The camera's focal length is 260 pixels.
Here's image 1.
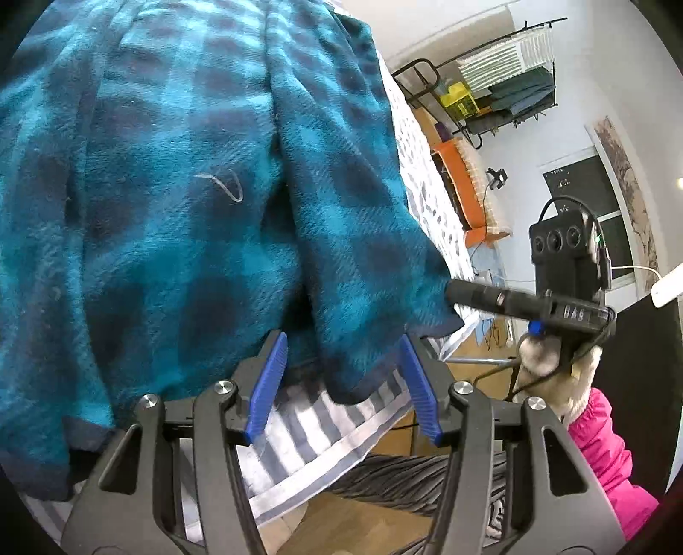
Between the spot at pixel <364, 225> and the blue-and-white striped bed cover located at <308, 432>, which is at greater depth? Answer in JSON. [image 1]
{"answer": "spot at pixel <364, 225>"}
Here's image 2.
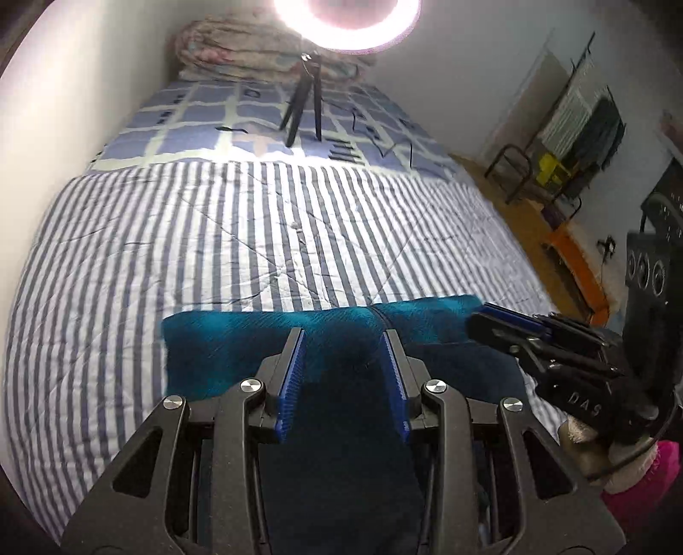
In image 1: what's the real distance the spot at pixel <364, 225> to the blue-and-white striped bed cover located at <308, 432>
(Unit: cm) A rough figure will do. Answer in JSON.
{"answer_cm": 12}
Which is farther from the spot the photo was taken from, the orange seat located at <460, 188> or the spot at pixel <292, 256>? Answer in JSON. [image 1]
{"answer": "orange seat located at <460, 188>"}
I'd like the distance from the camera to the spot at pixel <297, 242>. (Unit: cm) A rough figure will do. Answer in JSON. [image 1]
{"answer_cm": 13}
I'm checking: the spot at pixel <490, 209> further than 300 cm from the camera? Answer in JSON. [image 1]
{"answer": false}
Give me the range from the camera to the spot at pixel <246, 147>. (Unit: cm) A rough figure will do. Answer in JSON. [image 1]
{"answer_cm": 11}
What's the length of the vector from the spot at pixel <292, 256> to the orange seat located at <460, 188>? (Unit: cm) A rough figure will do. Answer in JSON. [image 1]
{"answer_cm": 193}
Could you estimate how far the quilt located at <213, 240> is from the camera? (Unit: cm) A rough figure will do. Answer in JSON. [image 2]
{"answer_cm": 31}
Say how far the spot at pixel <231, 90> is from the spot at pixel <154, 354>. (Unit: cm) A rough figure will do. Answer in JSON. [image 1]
{"answer_cm": 14}
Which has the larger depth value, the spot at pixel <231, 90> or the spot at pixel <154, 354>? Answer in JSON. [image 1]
{"answer": "spot at pixel <231, 90>"}
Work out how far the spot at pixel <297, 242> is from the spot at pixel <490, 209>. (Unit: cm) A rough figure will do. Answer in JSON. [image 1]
{"answer_cm": 192}
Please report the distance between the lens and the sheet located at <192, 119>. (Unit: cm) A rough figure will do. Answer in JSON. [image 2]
{"answer_cm": 52}
